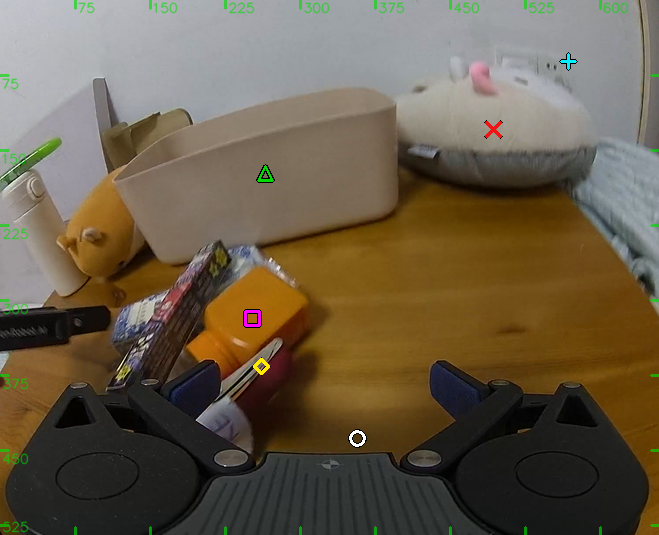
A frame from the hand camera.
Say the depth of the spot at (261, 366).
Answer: 17.0 centimetres
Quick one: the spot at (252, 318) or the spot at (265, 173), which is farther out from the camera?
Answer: the spot at (265, 173)
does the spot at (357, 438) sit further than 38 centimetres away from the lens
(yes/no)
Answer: no
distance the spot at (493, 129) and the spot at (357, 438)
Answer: 29.8 centimetres
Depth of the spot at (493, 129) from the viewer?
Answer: 27.5 centimetres
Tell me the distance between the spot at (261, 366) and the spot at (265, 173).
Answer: 17.1 centimetres
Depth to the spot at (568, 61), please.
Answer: 40.8 centimetres
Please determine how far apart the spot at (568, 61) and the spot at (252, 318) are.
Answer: 70.5 centimetres
